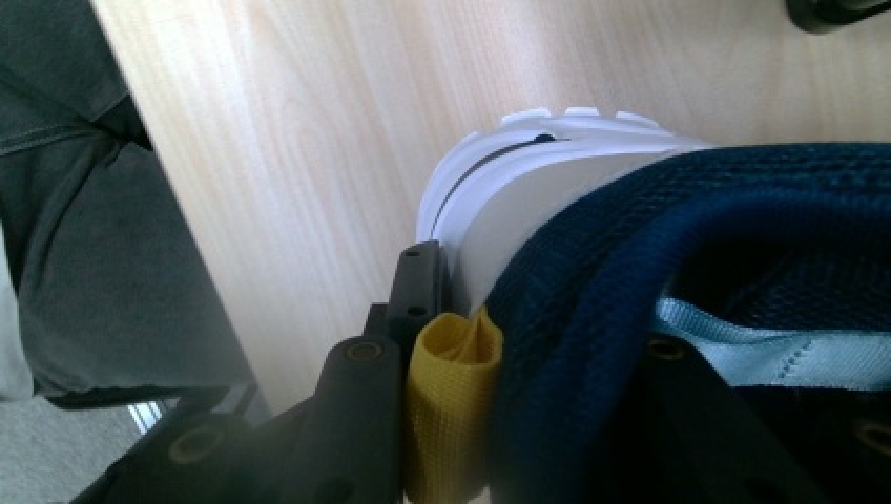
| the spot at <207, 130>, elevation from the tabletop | 0.0 centimetres |
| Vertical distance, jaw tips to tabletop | 8.9 centimetres |
